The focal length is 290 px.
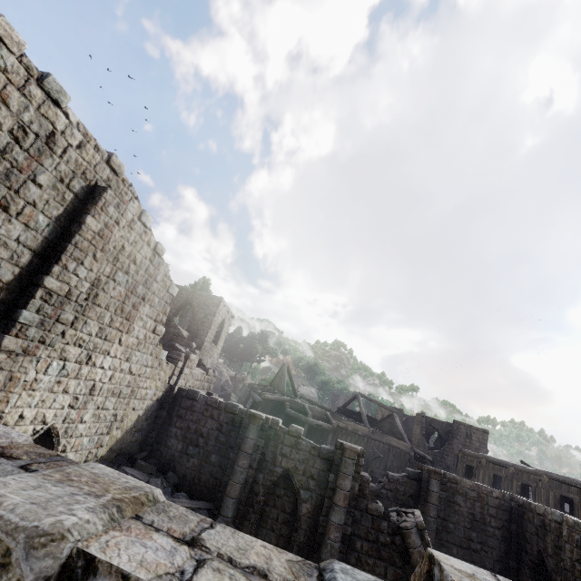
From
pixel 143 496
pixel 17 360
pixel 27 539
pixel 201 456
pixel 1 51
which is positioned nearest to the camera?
pixel 27 539

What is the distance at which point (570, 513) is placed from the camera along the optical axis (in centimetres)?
1881

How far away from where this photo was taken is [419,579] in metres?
2.68

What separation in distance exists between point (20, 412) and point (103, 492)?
9463 mm

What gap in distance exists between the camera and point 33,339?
7.58m

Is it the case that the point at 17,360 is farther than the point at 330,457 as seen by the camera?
No

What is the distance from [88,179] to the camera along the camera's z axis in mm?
8398

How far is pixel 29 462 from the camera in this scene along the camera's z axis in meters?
1.79

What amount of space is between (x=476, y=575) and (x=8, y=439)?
12.1 feet

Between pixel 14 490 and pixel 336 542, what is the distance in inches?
570

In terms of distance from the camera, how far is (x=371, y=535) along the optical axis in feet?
40.5

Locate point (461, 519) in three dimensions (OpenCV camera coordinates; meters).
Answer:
(9.51, 12.74, 16.14)

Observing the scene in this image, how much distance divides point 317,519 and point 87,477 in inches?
565

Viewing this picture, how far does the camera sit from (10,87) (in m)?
6.24

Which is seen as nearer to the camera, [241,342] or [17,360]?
[17,360]

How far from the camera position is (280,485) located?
1359cm

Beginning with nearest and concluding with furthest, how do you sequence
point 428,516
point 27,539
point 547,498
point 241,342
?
1. point 27,539
2. point 428,516
3. point 547,498
4. point 241,342

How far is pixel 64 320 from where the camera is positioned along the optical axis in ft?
27.0

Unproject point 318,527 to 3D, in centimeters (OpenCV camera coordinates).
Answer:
(118, 1016, 1243)

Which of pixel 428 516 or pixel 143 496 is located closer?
pixel 143 496

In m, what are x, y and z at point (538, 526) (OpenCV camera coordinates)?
(12.13, 11.51, 14.20)

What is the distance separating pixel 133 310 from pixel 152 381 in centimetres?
424

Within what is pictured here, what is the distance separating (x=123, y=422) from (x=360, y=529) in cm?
1116
